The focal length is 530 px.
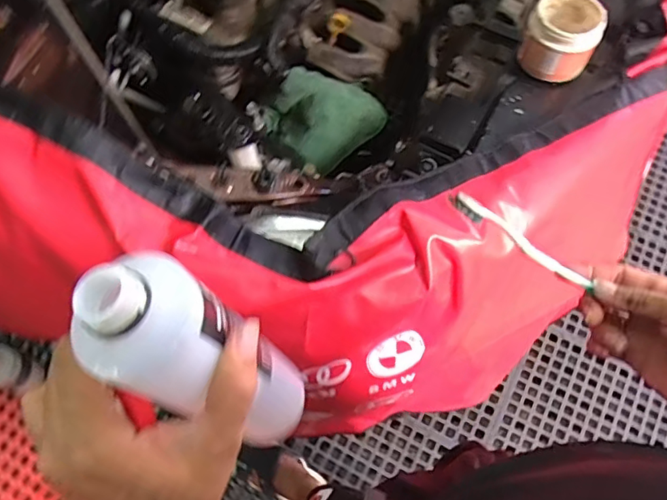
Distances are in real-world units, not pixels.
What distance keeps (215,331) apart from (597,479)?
26.6 centimetres

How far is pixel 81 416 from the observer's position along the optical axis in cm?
25.0

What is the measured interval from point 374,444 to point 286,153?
0.503m

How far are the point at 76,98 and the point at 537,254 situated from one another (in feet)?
2.043

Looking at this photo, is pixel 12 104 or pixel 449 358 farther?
pixel 449 358

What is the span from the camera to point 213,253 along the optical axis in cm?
58.3

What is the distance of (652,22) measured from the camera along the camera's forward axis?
81.5cm

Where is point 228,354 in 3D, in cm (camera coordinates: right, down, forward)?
(-5.3, 5.3, 26.9)

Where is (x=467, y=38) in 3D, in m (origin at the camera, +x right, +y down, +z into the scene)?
(0.225, -0.356, 0.893)

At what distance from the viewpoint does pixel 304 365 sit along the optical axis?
2.130 feet

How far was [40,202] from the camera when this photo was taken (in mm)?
571

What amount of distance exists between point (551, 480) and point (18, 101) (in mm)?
613

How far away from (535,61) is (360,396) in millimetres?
559

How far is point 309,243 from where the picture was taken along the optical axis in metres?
0.628

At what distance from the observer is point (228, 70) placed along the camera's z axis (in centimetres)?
83.5

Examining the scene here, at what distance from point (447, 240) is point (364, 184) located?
15.2 centimetres

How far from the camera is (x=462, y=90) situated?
855mm

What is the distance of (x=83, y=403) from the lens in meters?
0.252

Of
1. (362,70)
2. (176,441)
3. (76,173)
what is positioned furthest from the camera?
(362,70)

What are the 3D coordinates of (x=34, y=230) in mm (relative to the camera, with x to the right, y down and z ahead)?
(-331, -21, 587)

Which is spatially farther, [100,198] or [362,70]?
[362,70]

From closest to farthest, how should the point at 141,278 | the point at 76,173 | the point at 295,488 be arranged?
the point at 141,278, the point at 76,173, the point at 295,488

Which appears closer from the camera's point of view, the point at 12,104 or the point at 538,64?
the point at 12,104
